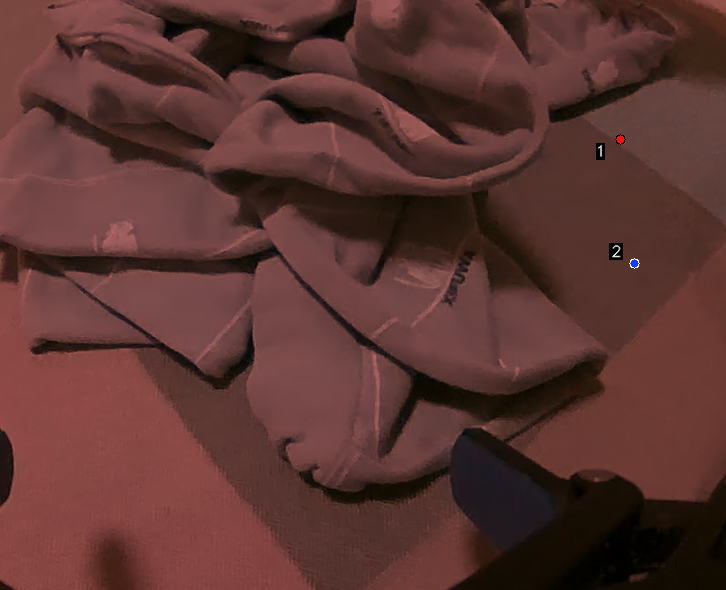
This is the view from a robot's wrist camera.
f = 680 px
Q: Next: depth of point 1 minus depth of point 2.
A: 4.8 centimeters
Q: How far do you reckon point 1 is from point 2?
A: 8.0 centimeters
